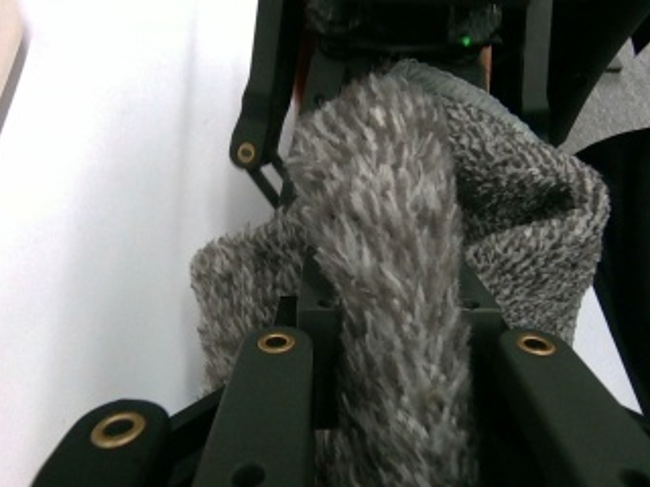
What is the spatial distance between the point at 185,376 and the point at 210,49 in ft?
0.58

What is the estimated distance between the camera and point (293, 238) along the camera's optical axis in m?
0.11

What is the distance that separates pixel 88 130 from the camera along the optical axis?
219 millimetres

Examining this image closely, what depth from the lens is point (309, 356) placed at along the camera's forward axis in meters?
0.07

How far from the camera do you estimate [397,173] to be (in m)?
0.08

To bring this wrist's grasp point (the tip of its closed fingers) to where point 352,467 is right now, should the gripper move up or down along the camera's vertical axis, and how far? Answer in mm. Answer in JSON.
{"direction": "down", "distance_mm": 32}

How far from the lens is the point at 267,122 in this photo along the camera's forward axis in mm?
130

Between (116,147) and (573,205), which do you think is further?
(116,147)

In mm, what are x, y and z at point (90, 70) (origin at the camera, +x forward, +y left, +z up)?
(236, 124, 92)

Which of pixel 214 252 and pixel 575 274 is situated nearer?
pixel 575 274

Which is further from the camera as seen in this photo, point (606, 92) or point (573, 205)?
point (606, 92)

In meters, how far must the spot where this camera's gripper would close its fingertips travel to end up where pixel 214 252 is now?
0.05

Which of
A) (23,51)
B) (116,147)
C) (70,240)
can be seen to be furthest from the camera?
(23,51)

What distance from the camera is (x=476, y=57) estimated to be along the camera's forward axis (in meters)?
0.10

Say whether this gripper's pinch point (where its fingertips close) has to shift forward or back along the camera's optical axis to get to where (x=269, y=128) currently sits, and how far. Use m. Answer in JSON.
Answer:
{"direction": "forward", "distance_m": 0.018}

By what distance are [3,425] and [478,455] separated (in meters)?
0.17

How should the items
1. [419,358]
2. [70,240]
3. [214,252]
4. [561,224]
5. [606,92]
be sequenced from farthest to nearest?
1. [606,92]
2. [70,240]
3. [214,252]
4. [561,224]
5. [419,358]

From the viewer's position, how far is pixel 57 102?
0.23 m

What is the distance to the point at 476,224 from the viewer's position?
4.24 inches

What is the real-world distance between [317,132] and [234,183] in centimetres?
12.8

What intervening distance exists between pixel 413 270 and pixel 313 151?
3.1cm

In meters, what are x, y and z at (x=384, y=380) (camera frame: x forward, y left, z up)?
(0.072, -0.010, -0.022)

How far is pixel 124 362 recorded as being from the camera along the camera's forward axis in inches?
6.78

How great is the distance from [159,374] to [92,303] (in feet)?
0.14

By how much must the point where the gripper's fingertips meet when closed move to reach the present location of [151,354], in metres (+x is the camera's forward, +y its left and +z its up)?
(0.061, 0.081, -0.036)

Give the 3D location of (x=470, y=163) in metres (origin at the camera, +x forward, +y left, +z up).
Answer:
(0.097, -0.032, 0.018)
